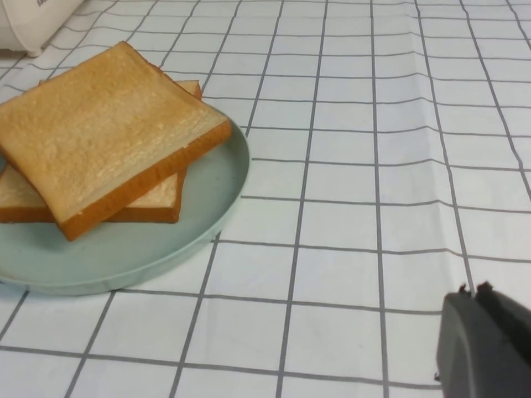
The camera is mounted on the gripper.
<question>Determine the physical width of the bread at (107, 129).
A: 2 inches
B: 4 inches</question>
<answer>B</answer>
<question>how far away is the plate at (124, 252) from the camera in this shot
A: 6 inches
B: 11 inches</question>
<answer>B</answer>
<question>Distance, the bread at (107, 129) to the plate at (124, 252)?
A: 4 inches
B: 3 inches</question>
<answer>B</answer>
